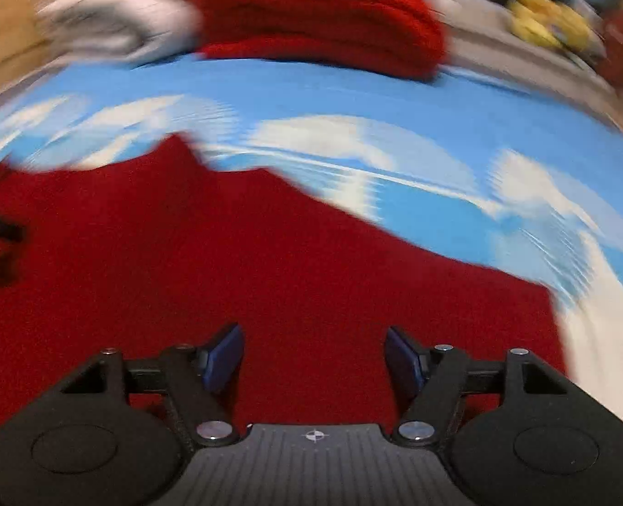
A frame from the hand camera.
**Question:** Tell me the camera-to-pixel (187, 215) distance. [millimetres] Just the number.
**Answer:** 240

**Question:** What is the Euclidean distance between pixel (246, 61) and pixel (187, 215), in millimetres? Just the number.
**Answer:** 616

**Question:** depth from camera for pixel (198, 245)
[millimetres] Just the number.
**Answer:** 222

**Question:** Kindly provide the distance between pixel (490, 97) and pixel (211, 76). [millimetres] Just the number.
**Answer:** 635

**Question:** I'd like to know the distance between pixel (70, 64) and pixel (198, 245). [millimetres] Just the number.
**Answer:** 991

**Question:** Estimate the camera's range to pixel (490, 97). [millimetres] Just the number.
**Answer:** 684

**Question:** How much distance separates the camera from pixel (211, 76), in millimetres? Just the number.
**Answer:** 604

